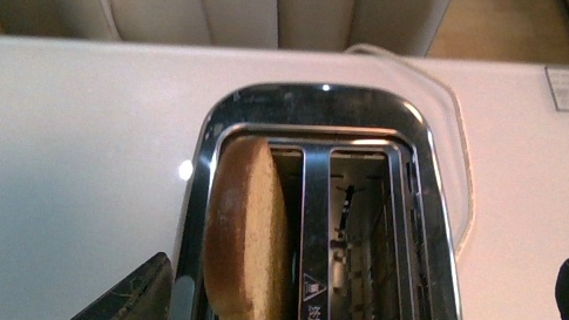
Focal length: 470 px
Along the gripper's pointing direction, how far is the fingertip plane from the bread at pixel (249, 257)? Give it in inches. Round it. 4 inches
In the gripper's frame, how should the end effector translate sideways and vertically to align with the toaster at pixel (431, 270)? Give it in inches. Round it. right: 2 inches and down: 4 inches
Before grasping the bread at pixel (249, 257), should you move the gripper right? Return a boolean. false
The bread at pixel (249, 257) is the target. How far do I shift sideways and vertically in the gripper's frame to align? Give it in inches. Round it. left: 2 inches and down: 3 inches
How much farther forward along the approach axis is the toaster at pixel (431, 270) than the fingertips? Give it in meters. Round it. 0.12 meters
